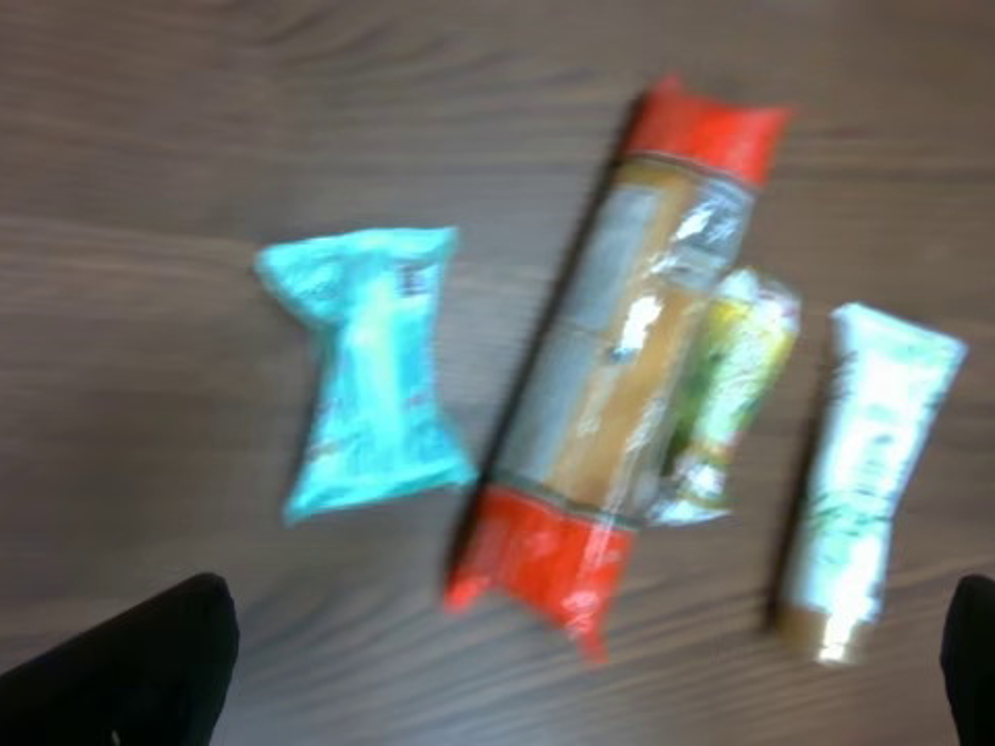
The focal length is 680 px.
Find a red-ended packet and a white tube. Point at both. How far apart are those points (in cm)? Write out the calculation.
Red-ended packet: at (560, 510), depth ≈ 31.0 cm
White tube: at (900, 359), depth ≈ 40.8 cm
Offset across the image ≈ 21.6 cm
Depth offset = 40.8 - 31.0 = 9.8 cm
Distance = sqrt(offset across the image^2 + depth offset^2) = sqrt(21.6^2 + 9.8^2) = 23.7 cm
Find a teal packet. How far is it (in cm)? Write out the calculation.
Position in the image: (357, 280)
Edge pixels: (354, 234), (384, 497)
Apparent size = sqrt((384 - 354)^2 + (497 - 234)^2) = 265 px
Real size ≈ 12.2 cm
Distance from the camera = focal length * real size / apparent size = 680 * 12.2 / 265 = 31.3 cm
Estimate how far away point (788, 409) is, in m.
0.413
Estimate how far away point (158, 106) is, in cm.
30.3
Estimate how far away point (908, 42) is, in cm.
45.9
